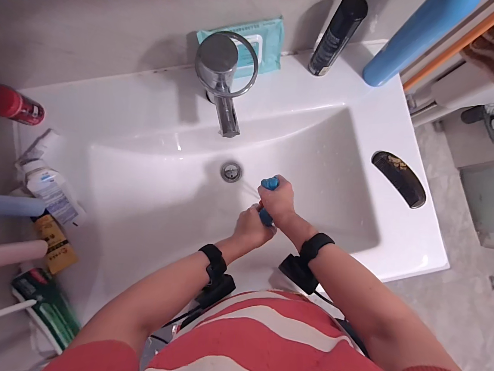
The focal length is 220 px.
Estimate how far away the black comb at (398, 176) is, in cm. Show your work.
Opposite edges: (378, 151), (423, 204)
Real size ≈ 15.1 cm
Size in the image = sqrt((423 - 378)^2 + (204 - 151)^2) = 70 px
Distance from the camera = focal length * real size / size in the image = 220 * 15.1 / 70 = 47.5 cm
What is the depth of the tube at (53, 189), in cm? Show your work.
Opposite edges: (25, 163), (82, 223)
Real size ≈ 16.3 cm
Size in the image = sqrt((82 - 25)^2 + (223 - 163)^2) = 83 px
Distance from the camera = focal length * real size / size in the image = 220 * 16.3 / 83 = 43.2 cm
